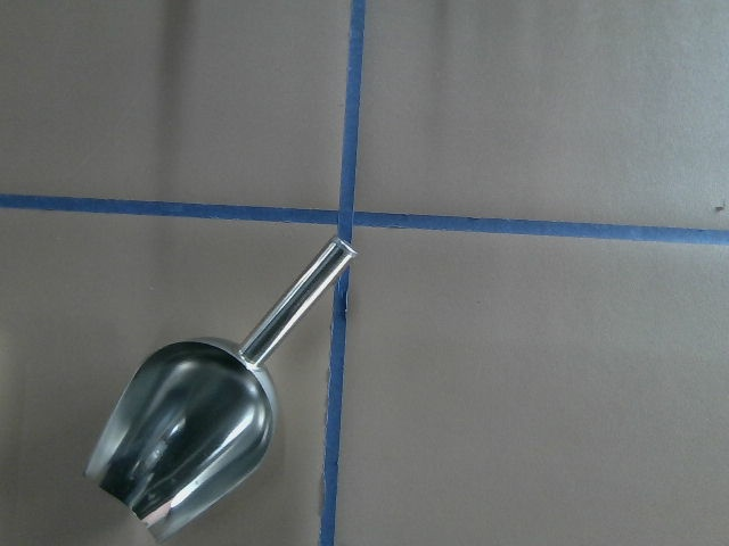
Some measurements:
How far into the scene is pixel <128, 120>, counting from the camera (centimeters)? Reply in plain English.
From the lens, pixel <128, 120> is about 37.5 cm away.
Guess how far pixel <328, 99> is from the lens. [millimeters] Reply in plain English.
The depth of pixel <328, 99> is 372 mm.
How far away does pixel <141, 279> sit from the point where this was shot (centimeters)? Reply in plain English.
The range from the camera to pixel <141, 279> is 37.1 cm.
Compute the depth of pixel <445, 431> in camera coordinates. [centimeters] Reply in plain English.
The depth of pixel <445, 431> is 36.4 cm.
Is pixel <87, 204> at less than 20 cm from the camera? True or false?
False.
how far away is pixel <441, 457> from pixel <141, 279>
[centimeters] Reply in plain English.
The estimated distance from pixel <441, 457> to pixel <141, 279> is 24.3 cm.
